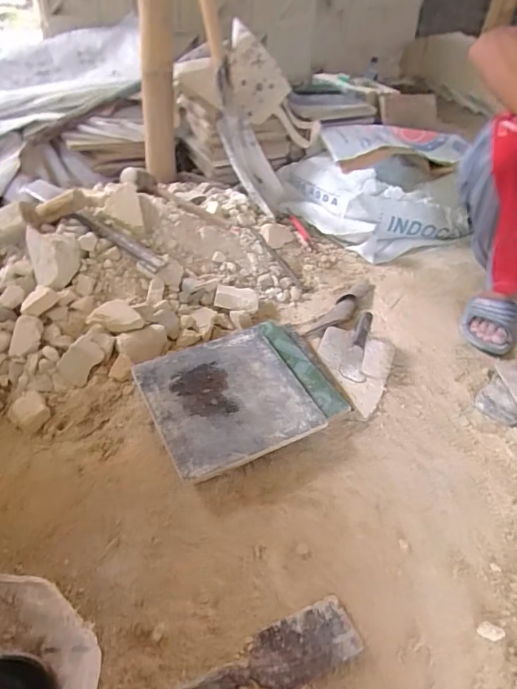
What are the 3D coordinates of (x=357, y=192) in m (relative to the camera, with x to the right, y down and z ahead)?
(0.265, -0.405, 1.253)

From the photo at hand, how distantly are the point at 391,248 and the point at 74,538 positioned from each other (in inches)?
40.48

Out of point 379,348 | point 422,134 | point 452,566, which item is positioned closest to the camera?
point 452,566

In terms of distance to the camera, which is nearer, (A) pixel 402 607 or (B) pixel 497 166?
(A) pixel 402 607

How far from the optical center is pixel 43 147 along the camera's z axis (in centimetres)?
138.0

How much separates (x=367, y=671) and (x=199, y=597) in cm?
21.6

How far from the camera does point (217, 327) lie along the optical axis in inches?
38.42

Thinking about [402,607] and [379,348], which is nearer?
[402,607]

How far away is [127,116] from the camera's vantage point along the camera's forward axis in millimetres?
1462

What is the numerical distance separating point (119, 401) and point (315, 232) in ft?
2.466

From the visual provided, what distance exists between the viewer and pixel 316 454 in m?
0.773

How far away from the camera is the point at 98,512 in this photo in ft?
2.214

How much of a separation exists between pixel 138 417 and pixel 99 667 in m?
0.365

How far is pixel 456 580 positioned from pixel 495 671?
10.1cm

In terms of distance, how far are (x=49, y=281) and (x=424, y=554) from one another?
2.749 ft

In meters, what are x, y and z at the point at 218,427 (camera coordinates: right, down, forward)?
(-0.063, 0.132, 0.746)

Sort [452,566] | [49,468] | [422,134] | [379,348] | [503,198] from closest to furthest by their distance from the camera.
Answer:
[452,566], [49,468], [503,198], [379,348], [422,134]

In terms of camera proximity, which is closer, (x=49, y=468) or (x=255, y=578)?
(x=255, y=578)

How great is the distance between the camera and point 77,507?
0.687m

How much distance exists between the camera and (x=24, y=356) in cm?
87.2

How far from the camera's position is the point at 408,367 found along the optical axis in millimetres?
923

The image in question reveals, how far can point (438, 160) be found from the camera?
1.390m

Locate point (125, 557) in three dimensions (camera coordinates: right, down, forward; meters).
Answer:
(-0.180, 0.287, 0.632)
